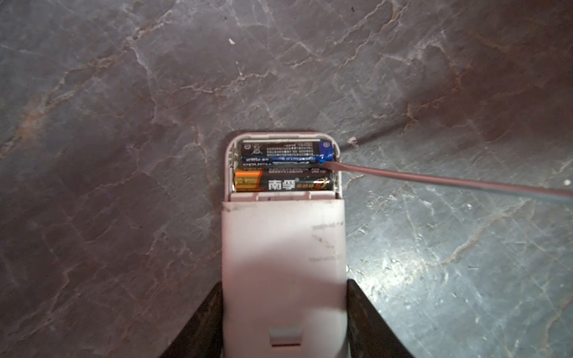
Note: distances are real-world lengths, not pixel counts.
### Distance from point (115, 281) to point (472, 246)?
Approximately 17.8 centimetres

### Is point (369, 319) or point (88, 24) the nearer one?
Point (369, 319)

### Measure how far point (306, 310) and point (88, 24) are from each other.
Approximately 16.9 centimetres

### how far away is point (369, 319) from point (63, 176)
Approximately 15.0 centimetres

### Looking at this photo, what's the depth of point (115, 281)?
Approximately 9.8 centimetres

### What's the distance from my viewpoint to point (50, 245)?
Approximately 9.9 centimetres

### i need the depth for point (306, 310)
Approximately 8.2 centimetres

### What distance separates point (63, 176) from the camera?
Approximately 10.0 centimetres

